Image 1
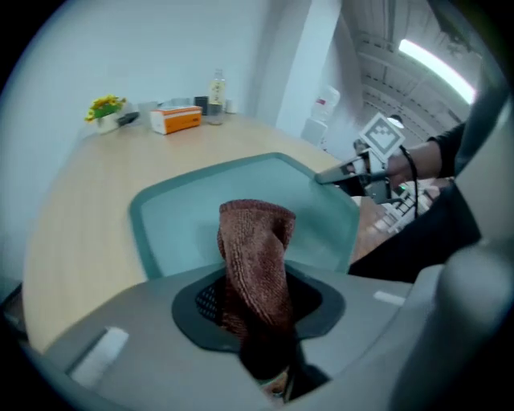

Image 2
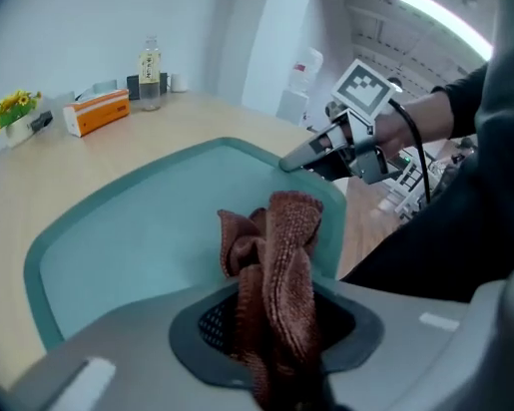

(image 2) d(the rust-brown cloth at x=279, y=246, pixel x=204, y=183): 14.0 centimeters
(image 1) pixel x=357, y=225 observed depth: 17.9 centimeters
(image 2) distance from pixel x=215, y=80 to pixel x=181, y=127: 91.2 centimeters
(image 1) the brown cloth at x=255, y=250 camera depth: 8.2 centimeters
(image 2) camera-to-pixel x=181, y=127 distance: 30.3 centimeters
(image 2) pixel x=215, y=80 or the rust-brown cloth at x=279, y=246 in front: the rust-brown cloth at x=279, y=246
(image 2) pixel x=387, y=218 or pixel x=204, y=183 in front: pixel x=204, y=183
